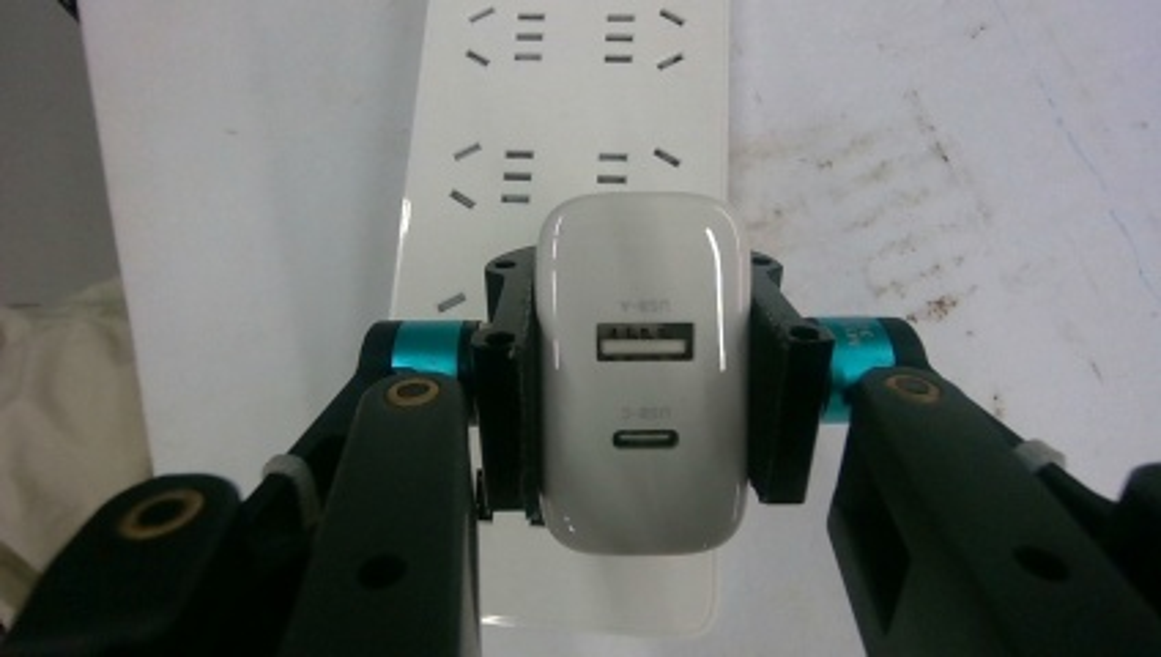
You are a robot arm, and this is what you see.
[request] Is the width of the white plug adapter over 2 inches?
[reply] No
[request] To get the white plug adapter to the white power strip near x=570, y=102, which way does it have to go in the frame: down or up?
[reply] Up
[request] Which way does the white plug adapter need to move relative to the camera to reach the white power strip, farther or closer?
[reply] Farther
